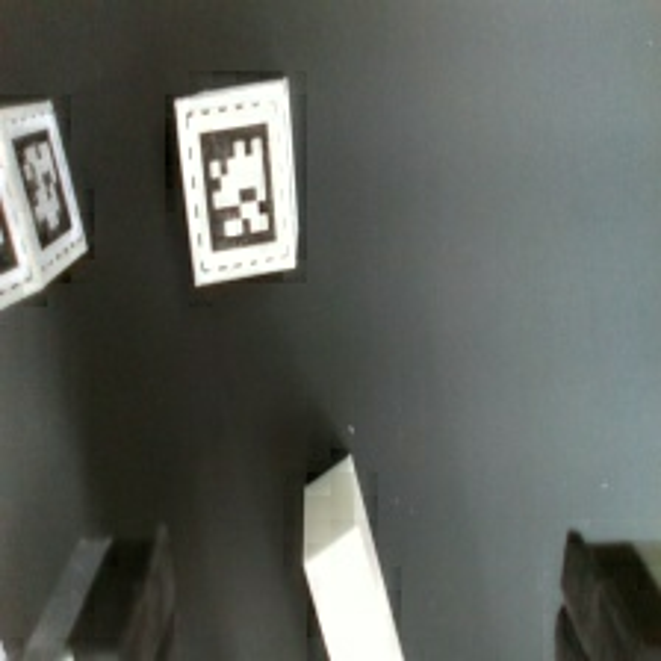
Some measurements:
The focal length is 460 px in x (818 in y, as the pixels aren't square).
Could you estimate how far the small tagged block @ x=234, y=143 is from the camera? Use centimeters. It's roughly 13.5 cm from the lens.
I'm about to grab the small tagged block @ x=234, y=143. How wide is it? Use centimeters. Just about 3.2 cm.
